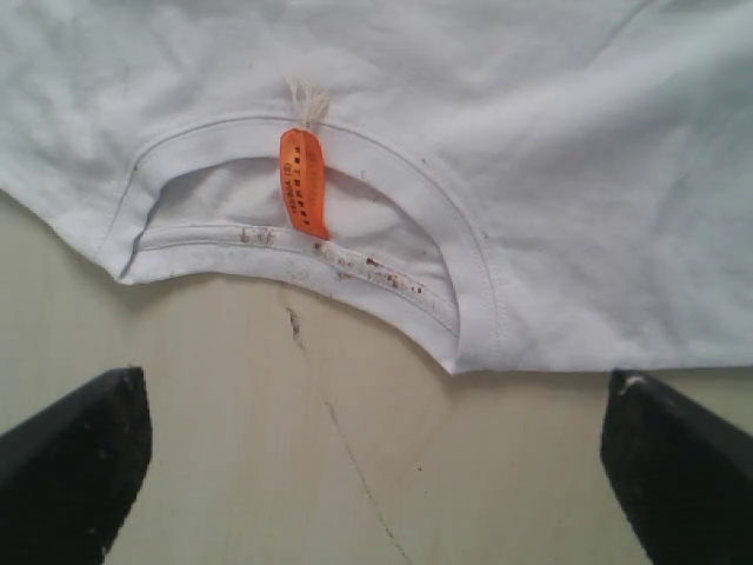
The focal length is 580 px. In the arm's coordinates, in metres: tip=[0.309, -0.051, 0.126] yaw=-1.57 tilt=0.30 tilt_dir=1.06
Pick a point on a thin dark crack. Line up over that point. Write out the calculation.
Thin dark crack: pixel (347, 446)
Spot straight below the gripper: (461, 263)
Gap right in the image ≈ -0.053 m
Gap up in the image ≈ -0.096 m
Image right, in the arm's axes = (cos(yaw), sin(yaw)) = (cos(-1.57), sin(-1.57)) = (0.001, -1.000)
Image up, in the arm's axes = (-sin(yaw), cos(yaw)) = (1.000, 0.001)
Move = gap right · image right + gap up · image up = -0.053 · (0.001, -1.000) + (-0.096) · (1.000, 0.001) = (-0.096, 0.053) m
New position = tip + move = (0.309, -0.051) + (-0.096, 0.053) = (0.213, 0.002) m
Distance to move = √((-0.096)² + 0.053²) = 0.110 m
Lined up before moving (within 0.02 m)? 0.110 ≥ 0.02, so no
